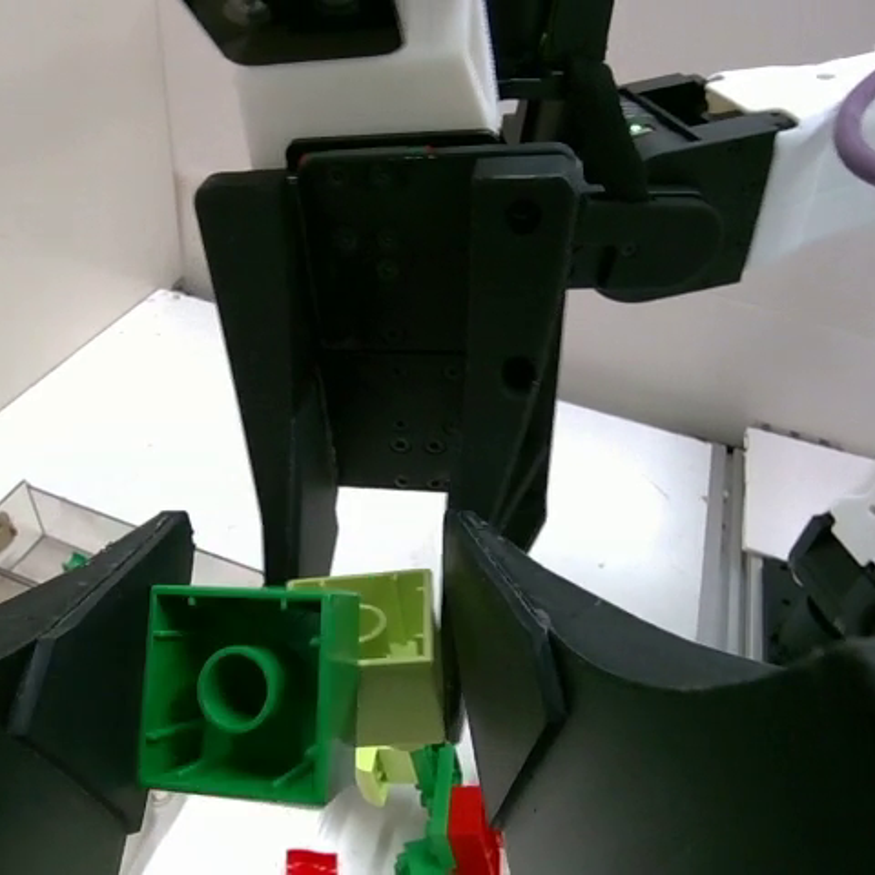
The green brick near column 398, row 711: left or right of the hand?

Right

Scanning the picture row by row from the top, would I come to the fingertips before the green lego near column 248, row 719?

Yes

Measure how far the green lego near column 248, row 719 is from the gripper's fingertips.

46 mm

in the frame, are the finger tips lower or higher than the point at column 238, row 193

Lower

